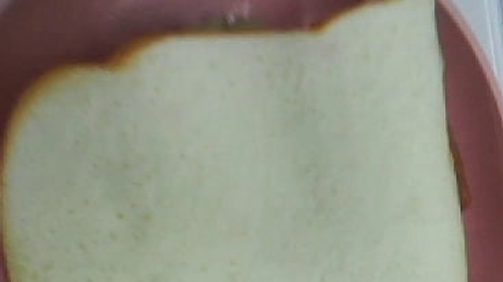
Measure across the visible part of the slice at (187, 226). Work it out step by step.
Actual size ≈ 13.3 cm
Edge pixels: (7, 262), (453, 175)
Apparent size = √((453 - 7)² + (262 - 175)²) = 454 px
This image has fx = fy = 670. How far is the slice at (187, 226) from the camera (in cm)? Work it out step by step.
Distance = focal length × actual size / apparent size = 670 × 13.3 / 454 = 19.6 cm
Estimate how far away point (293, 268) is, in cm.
20.4
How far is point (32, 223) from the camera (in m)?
0.186
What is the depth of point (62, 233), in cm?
18.8
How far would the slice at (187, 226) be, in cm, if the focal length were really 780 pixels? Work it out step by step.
Distance = focal length × actual size / apparent size = 780 × 13.3 / 454 = 22.9 cm
